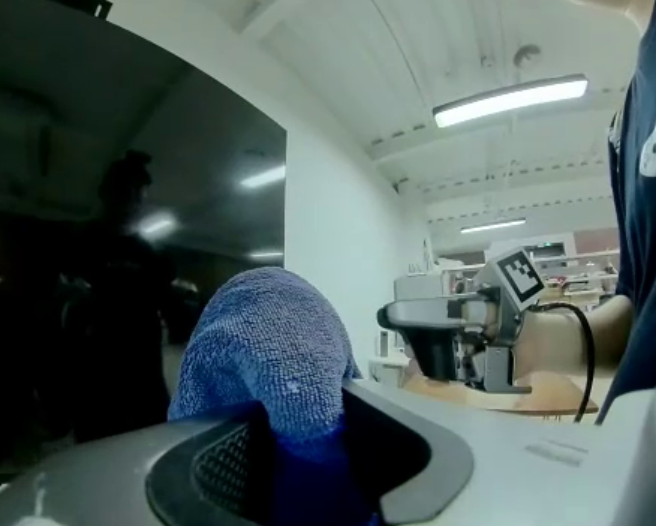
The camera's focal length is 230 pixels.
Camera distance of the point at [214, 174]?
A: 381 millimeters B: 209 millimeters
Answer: A
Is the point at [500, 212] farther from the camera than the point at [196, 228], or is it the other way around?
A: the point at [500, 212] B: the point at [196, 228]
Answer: A
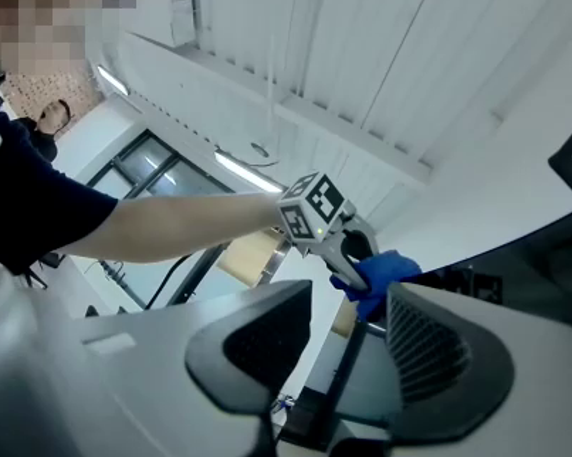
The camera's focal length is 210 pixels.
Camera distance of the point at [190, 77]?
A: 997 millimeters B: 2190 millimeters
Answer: B
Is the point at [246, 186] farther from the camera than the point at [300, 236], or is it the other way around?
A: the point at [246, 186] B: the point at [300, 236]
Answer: A
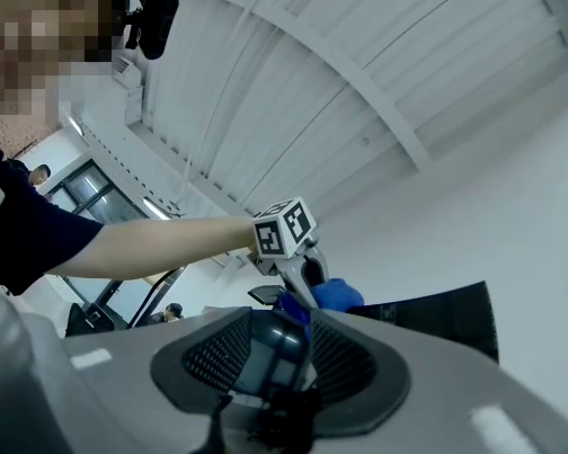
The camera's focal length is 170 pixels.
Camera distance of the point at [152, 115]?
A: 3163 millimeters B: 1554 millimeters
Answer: B
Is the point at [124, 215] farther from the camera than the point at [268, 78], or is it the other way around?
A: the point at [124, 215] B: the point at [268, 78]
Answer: A
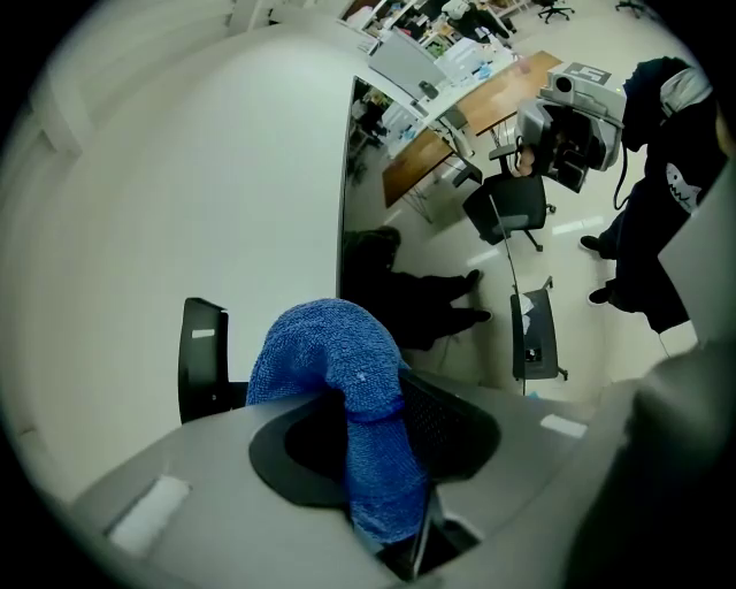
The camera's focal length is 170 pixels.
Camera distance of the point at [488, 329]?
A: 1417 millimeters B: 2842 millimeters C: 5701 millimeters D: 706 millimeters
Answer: A
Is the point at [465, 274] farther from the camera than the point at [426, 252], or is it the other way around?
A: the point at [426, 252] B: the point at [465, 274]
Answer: A
